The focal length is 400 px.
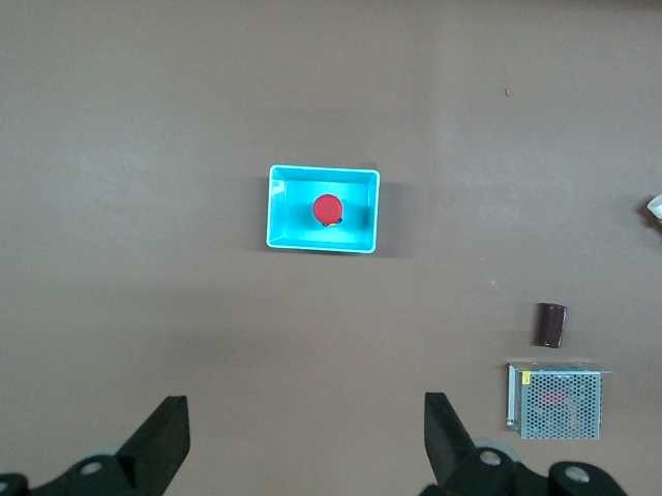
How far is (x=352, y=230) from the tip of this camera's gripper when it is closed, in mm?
440

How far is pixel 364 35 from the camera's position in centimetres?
57.6

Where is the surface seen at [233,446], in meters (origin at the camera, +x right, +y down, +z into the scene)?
(-0.156, 0.301, 0.617)

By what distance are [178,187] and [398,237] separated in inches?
13.27

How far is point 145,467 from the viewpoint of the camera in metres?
0.116

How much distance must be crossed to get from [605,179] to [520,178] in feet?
0.398

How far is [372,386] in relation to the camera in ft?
1.980

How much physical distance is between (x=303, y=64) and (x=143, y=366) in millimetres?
517

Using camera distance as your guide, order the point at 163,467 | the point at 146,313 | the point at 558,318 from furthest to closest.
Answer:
the point at 146,313 → the point at 558,318 → the point at 163,467

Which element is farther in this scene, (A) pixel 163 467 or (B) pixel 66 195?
(B) pixel 66 195

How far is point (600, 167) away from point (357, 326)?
0.420 m

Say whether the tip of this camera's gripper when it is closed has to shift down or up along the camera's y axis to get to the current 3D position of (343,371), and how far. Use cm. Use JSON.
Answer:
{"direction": "down", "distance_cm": 11.7}

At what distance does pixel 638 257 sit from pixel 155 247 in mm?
714

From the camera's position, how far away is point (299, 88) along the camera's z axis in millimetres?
584

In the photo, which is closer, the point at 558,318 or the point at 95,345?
the point at 558,318

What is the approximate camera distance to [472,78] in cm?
57.4

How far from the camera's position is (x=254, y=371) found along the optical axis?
60.9 centimetres

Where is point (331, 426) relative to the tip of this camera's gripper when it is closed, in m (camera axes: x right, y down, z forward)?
(0.006, 0.203, 0.445)

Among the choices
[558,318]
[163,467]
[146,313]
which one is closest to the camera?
[163,467]

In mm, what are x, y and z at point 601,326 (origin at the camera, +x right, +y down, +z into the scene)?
(394, 108, 585)

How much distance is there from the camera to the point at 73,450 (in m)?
0.628

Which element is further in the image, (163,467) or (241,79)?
(241,79)

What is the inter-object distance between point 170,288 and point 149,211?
0.398 feet

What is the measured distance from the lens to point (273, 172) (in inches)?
20.71

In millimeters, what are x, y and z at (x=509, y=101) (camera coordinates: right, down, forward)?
(252, -217, 573)

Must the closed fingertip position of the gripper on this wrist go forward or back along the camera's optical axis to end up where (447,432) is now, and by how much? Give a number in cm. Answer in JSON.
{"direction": "back", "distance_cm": 4.4}

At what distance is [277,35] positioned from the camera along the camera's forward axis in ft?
1.906
